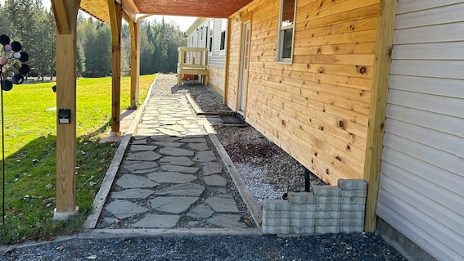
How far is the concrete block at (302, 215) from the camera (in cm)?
283.8
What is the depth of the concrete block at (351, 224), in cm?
286.3
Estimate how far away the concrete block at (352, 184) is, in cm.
284.8
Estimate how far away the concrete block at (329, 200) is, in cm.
285.4
